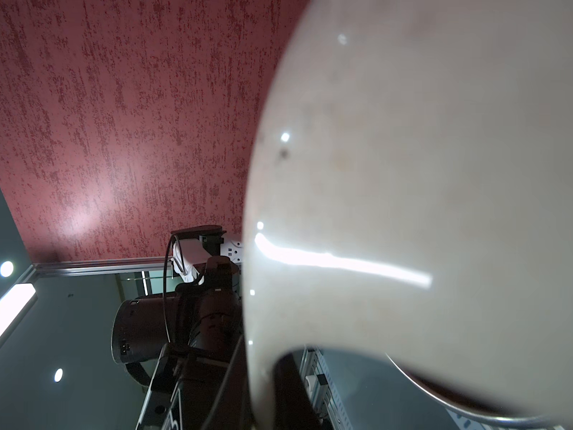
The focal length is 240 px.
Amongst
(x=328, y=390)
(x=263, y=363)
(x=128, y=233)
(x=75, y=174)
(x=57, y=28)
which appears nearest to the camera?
(x=263, y=363)

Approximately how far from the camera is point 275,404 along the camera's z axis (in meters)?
0.063

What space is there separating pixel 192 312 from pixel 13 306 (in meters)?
0.697

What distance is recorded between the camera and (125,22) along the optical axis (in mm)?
516

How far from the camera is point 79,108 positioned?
55.6cm

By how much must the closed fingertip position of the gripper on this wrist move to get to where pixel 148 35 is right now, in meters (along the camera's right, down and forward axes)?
(-0.325, -0.454, 0.444)

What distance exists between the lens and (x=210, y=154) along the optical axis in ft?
2.326

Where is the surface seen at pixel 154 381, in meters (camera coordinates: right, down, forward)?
(-0.097, 0.113, 0.168)

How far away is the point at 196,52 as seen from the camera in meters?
0.585

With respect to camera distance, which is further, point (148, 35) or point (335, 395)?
point (335, 395)

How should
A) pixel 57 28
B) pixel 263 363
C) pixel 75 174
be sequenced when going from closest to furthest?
pixel 263 363 → pixel 57 28 → pixel 75 174

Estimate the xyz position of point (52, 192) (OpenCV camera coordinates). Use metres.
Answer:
(-0.677, -0.061, 0.620)

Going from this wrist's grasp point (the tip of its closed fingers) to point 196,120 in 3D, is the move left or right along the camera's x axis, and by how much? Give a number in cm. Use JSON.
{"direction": "left", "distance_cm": 24.8}

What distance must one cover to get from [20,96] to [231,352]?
0.774m

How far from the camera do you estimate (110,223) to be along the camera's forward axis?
27.95 inches

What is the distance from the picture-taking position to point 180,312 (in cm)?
24.0

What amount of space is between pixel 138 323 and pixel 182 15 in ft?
2.107

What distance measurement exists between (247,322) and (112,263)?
2.981 ft

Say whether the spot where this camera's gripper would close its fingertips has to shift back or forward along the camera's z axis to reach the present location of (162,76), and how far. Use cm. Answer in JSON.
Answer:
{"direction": "forward", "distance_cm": 48.8}

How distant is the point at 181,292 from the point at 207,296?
0.106ft

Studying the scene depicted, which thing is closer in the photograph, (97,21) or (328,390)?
(97,21)

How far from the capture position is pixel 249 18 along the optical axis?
0.589 m

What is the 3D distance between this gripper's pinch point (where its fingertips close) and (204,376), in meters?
0.097

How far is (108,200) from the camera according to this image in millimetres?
677

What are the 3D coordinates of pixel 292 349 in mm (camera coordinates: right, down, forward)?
(1, 37, 73)

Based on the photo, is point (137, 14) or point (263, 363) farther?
point (137, 14)
